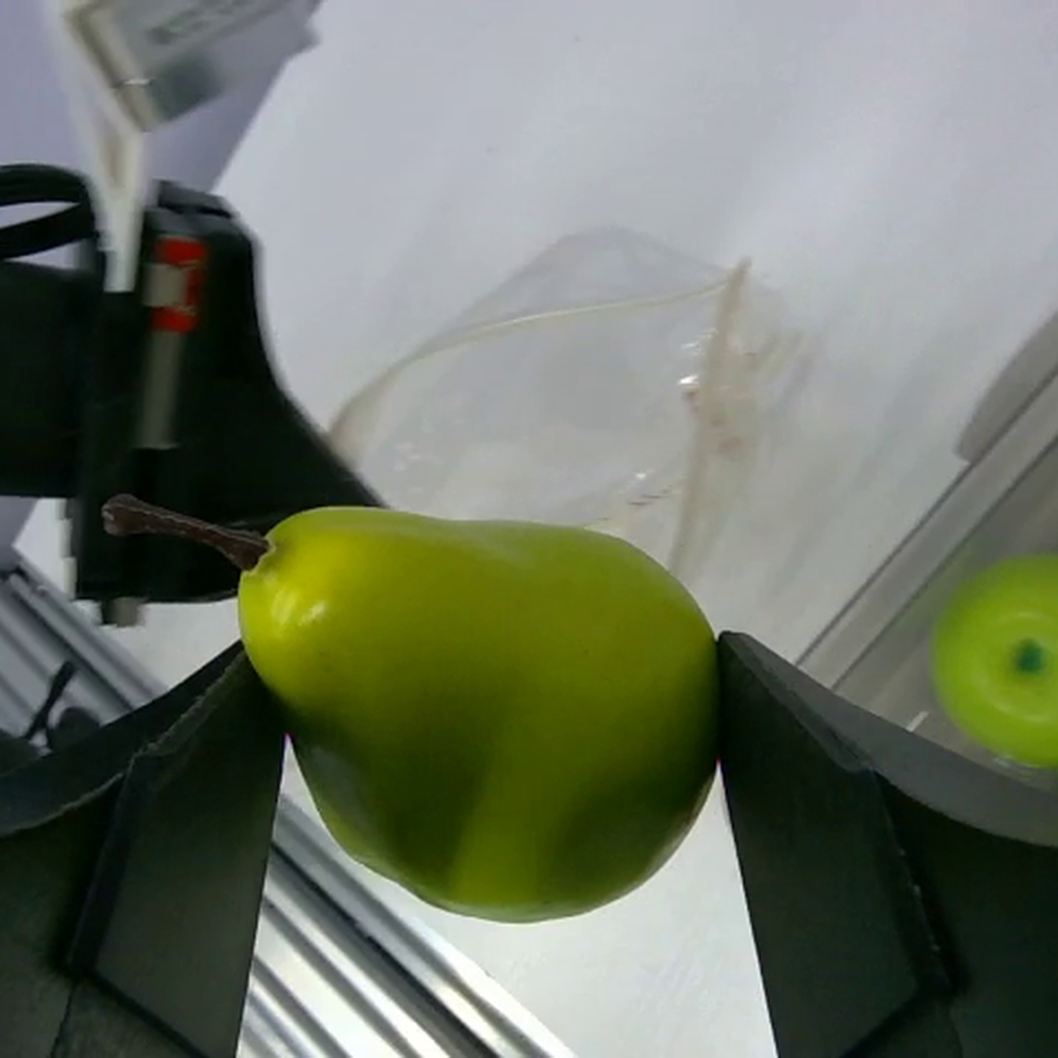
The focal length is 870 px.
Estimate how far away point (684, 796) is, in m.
0.12
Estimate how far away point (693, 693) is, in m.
0.12
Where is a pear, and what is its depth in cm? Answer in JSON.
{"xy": [492, 684], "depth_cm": 11.1}
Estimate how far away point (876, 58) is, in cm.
47.1
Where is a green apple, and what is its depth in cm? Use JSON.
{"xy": [1050, 651], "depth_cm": 29.8}
